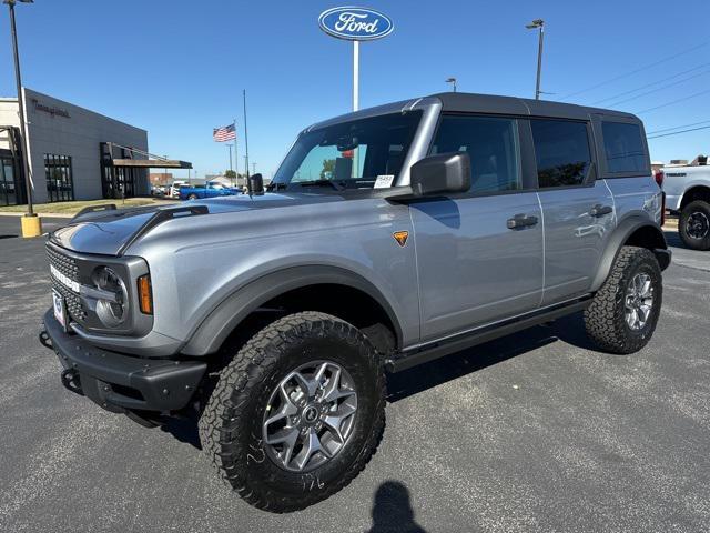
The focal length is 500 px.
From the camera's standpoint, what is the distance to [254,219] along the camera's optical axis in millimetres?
2291

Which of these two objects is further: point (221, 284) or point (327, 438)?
point (327, 438)

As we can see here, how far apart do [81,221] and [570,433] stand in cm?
315

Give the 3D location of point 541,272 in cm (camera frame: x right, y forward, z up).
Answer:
(130, 348, -4)

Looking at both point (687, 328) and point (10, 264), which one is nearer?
point (687, 328)

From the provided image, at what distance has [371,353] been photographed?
8.39 ft

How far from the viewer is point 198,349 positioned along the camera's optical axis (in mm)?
2104

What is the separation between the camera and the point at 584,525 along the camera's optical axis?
2.24 meters

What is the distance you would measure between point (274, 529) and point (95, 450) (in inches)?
52.3

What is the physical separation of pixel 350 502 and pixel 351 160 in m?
2.02

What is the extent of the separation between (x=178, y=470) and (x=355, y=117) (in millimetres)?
2473

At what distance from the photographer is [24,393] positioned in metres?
3.69

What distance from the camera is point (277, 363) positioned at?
222 cm

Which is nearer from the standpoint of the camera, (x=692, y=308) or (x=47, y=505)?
(x=47, y=505)

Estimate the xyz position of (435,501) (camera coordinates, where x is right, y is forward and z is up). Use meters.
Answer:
(0.39, 2.44, -1.14)

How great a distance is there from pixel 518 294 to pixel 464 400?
0.84 meters

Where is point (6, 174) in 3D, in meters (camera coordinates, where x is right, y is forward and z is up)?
(-19.30, 27.78, 5.06)

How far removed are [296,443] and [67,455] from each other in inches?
56.6

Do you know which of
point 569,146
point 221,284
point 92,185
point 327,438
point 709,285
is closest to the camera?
point 221,284

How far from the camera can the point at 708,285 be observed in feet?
23.7

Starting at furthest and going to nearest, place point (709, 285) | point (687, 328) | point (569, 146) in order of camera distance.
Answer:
point (709, 285) > point (687, 328) > point (569, 146)

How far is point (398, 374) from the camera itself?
402cm

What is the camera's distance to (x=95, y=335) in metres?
2.25
